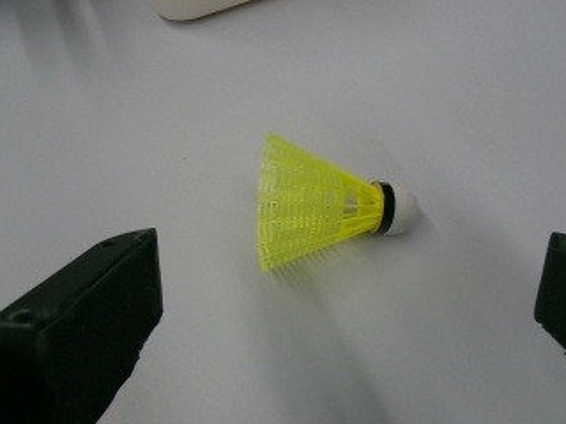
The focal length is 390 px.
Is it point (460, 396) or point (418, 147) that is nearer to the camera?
point (460, 396)

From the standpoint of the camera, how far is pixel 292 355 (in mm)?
173

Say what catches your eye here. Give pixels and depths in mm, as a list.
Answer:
- shuttlecock (324, 207): 172 mm

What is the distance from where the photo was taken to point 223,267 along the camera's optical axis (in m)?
0.200

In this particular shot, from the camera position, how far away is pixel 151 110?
0.872ft

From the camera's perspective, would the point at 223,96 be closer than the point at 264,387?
No

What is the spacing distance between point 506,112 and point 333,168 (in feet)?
0.453

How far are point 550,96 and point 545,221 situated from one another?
10.0cm

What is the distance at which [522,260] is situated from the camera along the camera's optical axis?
0.182 metres

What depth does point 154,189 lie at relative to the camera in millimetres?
231

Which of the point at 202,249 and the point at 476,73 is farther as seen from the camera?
the point at 476,73

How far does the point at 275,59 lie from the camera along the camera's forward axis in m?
0.282

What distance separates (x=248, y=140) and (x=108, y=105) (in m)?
0.107

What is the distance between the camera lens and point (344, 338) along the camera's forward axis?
17.4 centimetres

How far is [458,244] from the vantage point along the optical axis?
19.0cm

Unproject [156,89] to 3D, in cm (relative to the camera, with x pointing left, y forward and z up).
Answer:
(8.9, 27.7, 8.7)

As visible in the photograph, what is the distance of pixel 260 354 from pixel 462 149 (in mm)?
162

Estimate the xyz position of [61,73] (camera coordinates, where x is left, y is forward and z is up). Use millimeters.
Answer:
(164, 295, 103)
